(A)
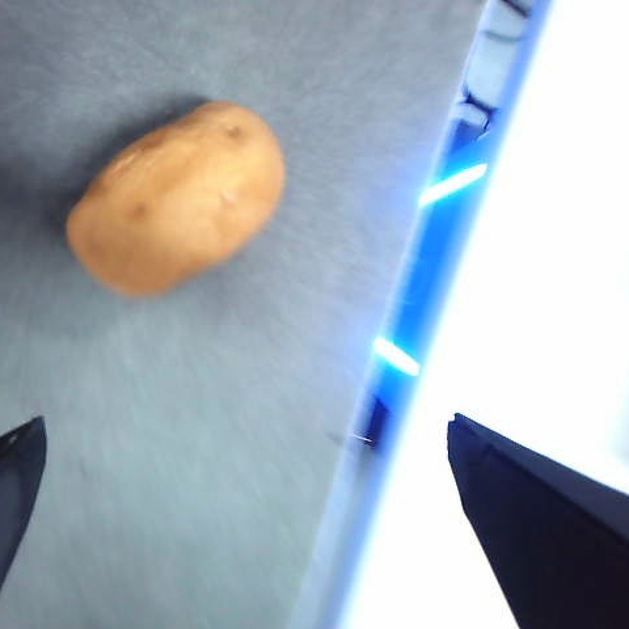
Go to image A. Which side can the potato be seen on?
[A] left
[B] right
[A] left
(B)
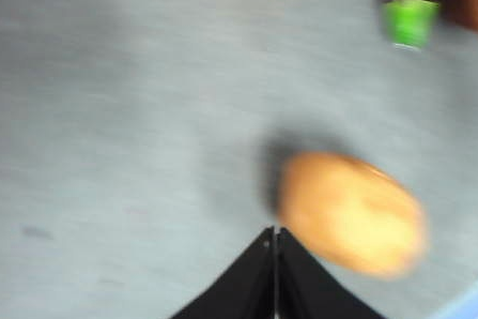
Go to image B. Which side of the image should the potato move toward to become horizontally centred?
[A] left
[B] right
[A] left
